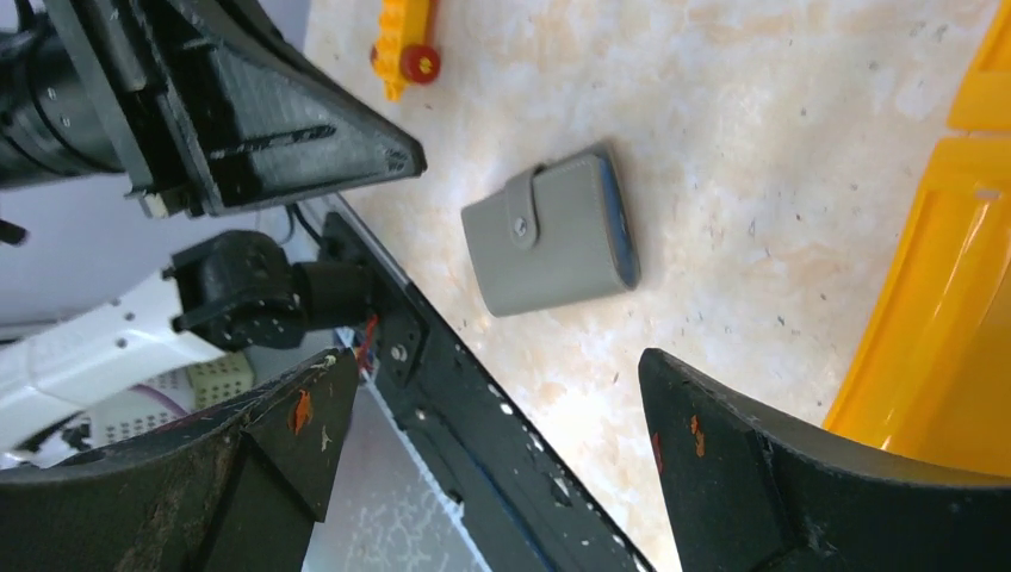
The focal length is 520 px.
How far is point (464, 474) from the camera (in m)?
0.386
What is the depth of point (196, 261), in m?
0.380
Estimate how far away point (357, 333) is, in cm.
48.5
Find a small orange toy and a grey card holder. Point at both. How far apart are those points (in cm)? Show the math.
Small orange toy: at (405, 58), depth ~ 36.3 cm
Grey card holder: at (549, 237), depth ~ 27.8 cm
Gap across the image ~ 16.5 cm
Depth gap = 36.3 - 27.8 = 8.5 cm
Distance = sqrt(gap across the image**2 + depth gap**2) = sqrt(16.5**2 + 8.5**2) = 18.6 cm
